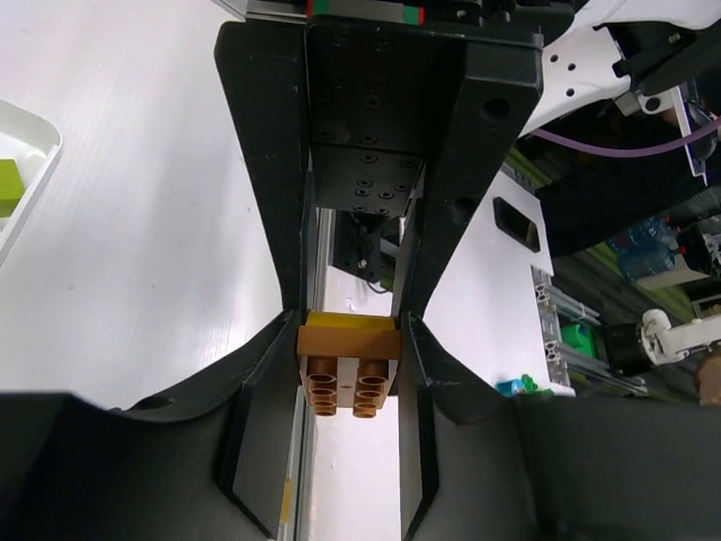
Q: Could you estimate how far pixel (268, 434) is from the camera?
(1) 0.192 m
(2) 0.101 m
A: 2
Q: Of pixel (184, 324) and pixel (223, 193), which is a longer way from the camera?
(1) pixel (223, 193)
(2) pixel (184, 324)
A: 1
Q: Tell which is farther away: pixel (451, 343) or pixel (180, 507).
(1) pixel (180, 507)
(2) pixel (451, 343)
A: 2
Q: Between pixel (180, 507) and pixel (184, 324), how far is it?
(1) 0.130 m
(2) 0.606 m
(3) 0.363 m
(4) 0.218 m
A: 3
